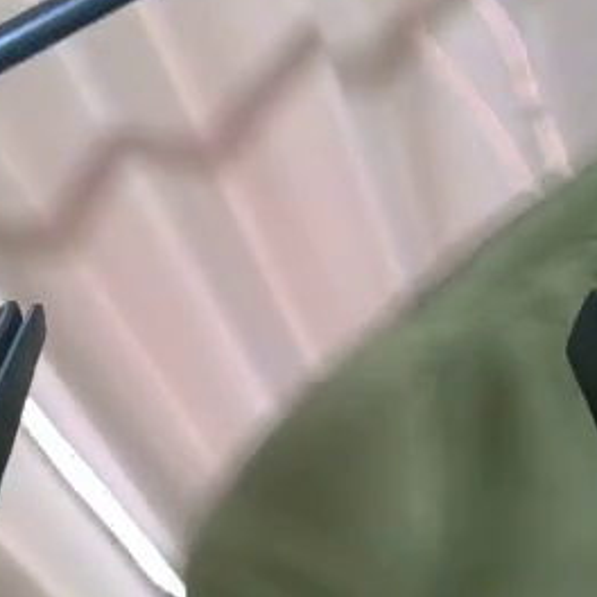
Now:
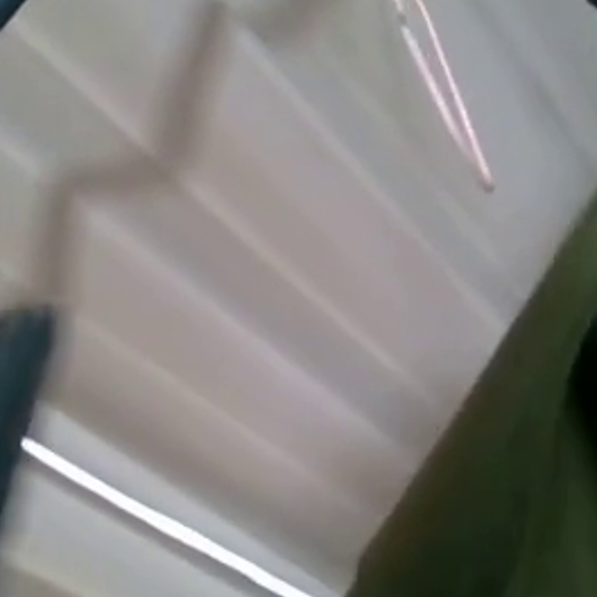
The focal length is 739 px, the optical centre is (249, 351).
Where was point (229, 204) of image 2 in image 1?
[254, 214]
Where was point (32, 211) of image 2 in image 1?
[81, 154]
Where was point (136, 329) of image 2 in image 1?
[131, 294]
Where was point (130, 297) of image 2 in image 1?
[137, 264]
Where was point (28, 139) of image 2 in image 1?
[103, 88]
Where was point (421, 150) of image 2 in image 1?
[436, 230]
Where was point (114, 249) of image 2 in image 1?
[140, 216]
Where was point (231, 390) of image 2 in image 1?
[193, 380]
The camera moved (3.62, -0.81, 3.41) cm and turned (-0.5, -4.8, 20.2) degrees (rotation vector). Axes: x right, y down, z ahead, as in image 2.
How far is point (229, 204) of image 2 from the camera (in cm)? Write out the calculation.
In image 1: (254, 214)
Lens distortion: small
Corrected for the turn = (254, 214) rotated by (0.5, 4.8, -20.2) degrees = (266, 203)
Shift in x = 266 − 229 = 37 px
Pixels from centre = 266 − 249 = 17 px
Depth = (focal length × move right − pixels from centre × move ahead) / shift = (739 × 3.62 − 17 × 3.41) / 37 = (2675.18 − 57.97) / 37 = 2617.21 / 37 = 70.7 cm
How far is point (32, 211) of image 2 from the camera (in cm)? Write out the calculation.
In image 1: (81, 154)
Lens distortion: small
Corrected for the turn = (81, 154) rotated by (0.5, 4.8, -20.2) degrees = (86, 209)
Shift in x = 86 − 32 = 54 px
Pixels from centre = 86 − 249 = -163 px
Depth = (focal length × move right − pixels from centre × move ahead) / shift = (739 × 3.62 − (-163) × 3.41) / 54 = (2675.18 − (-555.83)) / 54 = 3231.01 / 54 = 59.8 cm
